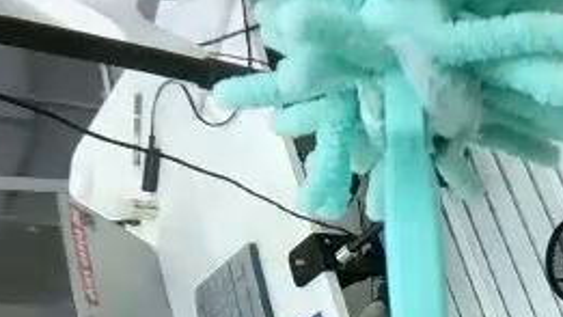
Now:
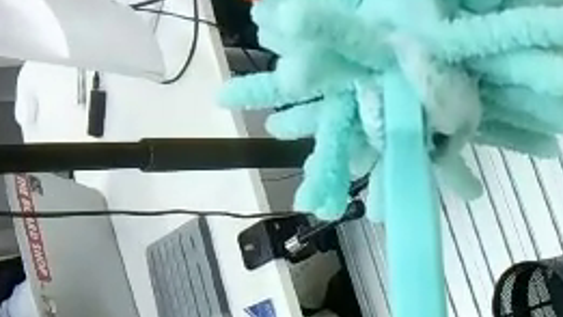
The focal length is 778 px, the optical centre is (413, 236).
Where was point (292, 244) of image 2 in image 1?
[342, 254]
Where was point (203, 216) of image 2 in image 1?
[254, 243]
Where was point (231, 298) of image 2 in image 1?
out of view
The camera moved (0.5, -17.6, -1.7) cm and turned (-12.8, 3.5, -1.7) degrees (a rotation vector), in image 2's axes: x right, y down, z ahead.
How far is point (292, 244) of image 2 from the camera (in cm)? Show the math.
In image 1: (342, 254)
Lens distortion: small
Without the rotation = (342, 254) rotated by (12.8, -3.5, 1.7) degrees = (294, 75)
Parallax in y = 75 - 244 = -169 px
Pixels from centre = 75 - 236 = -161 px
Depth = (focal length * move down - pixels from centre * move ahead) / parallax = (778 * (-17.6) - (-161) * (-1.7)) / (-169) = (-13692.8 - 273.7) / (-169) = -13966.5 / (-169) = 82.6 cm
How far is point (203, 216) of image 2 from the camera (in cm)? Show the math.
In image 1: (254, 243)
Lens distortion: small
Without the rotation = (254, 243) rotated by (12.8, -3.5, 1.7) degrees = (202, 60)
Parallax in y = 60 - 216 = -156 px
Pixels from centre = 60 - 236 = -176 px
Depth = (focal length * move down - pixels from centre * move ahead) / parallax = (778 * (-17.6) - (-176) * (-1.7)) / (-156) = (-13692.8 - 299.2) / (-156) = -13992 / (-156) = 89.7 cm
